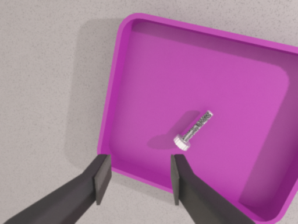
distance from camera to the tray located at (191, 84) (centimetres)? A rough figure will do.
About 29 centimetres
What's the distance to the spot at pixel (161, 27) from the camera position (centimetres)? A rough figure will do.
About 28 centimetres
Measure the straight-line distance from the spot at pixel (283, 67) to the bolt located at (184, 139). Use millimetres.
About 151 millimetres
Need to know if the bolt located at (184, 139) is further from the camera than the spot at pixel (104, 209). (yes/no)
No
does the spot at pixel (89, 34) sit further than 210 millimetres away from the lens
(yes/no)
Yes
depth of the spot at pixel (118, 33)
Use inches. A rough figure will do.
About 10 inches
